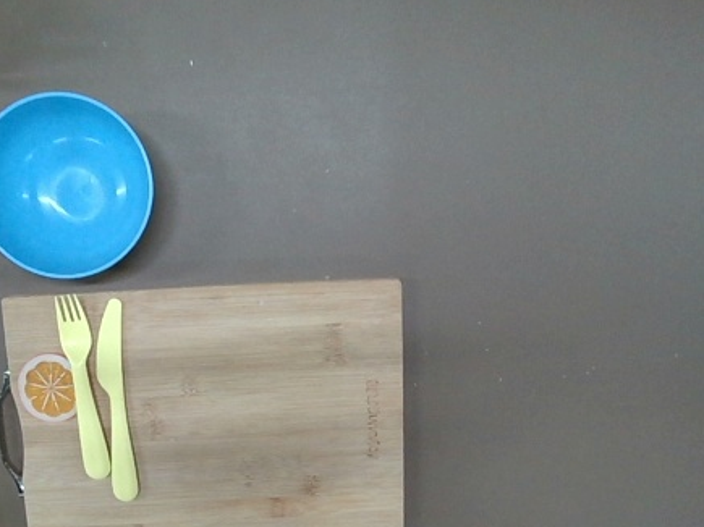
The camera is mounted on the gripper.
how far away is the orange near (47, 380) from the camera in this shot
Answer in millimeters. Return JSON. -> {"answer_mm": 522}
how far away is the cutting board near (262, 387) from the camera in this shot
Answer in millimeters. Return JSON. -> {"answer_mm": 527}
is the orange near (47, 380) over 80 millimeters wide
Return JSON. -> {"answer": false}
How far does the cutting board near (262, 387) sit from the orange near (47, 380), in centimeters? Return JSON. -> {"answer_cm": 18.0}
